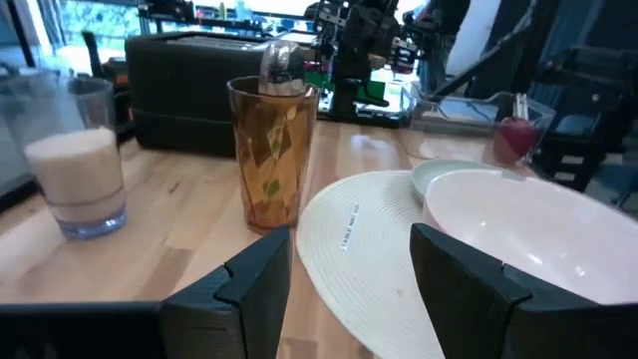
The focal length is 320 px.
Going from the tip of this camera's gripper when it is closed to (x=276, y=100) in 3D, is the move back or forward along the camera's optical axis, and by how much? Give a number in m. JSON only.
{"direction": "forward", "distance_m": 0.176}

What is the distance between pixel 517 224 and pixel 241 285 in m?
0.361

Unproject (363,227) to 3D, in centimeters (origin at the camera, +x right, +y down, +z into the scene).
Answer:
(5.1, 5.6, 39.8)

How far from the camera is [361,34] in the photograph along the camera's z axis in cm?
52.0

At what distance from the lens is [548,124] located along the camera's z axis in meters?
0.605

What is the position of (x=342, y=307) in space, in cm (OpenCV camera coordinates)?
(1.8, 11.1, 28.6)

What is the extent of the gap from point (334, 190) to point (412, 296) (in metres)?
0.203

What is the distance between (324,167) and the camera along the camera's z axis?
542mm

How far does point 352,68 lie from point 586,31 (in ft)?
9.808

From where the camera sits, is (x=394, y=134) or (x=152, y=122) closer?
(x=152, y=122)

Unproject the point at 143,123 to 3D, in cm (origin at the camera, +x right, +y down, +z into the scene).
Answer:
(-29.1, -9.7, 52.1)

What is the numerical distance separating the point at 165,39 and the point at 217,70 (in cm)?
18.9

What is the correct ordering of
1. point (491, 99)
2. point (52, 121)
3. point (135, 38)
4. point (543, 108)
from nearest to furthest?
point (52, 121) → point (135, 38) → point (543, 108) → point (491, 99)

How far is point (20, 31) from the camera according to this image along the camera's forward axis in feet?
12.479

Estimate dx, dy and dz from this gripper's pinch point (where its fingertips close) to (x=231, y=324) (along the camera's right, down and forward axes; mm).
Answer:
(-25, 5, -56)

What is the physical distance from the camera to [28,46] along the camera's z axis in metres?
3.892

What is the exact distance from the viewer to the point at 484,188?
340 millimetres

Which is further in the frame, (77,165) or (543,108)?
(543,108)

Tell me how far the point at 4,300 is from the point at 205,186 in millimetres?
229

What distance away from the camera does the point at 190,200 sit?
0.413m

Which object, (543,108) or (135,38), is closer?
(135,38)

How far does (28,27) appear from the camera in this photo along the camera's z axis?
158.59 inches

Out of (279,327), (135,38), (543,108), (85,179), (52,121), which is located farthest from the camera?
(543,108)

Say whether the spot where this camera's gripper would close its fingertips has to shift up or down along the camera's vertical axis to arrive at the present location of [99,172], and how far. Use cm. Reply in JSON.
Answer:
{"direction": "up", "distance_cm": 2.9}

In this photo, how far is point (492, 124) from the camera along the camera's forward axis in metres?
0.671

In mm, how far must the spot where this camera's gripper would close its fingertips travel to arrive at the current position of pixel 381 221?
313

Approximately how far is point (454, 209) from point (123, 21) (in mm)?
5383
